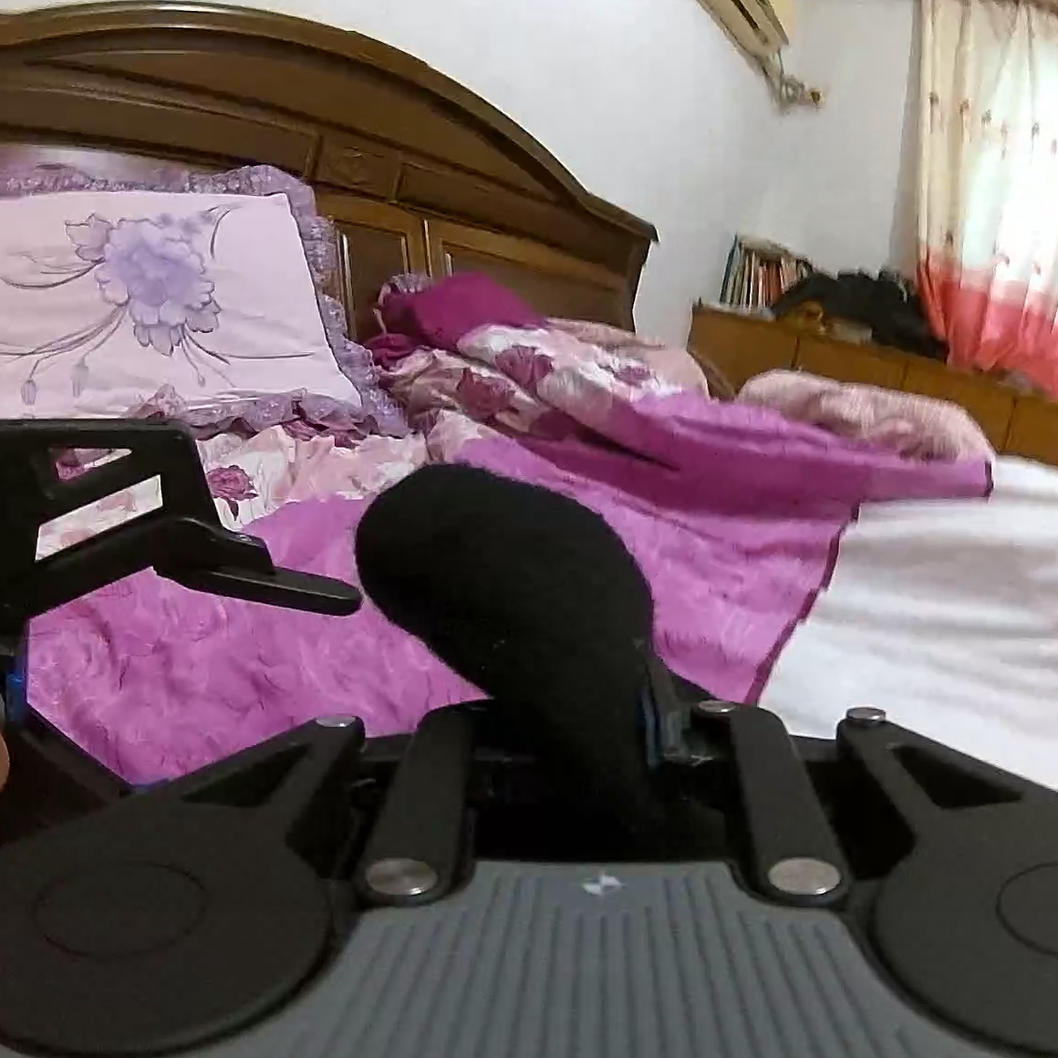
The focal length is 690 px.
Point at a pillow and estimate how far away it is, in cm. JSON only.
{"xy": [447, 310], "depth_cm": 101.7}
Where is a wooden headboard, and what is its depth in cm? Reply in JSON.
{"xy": [426, 179], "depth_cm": 123.2}
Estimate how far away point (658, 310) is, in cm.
227.6
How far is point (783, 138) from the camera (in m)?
2.571
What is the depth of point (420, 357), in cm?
94.3
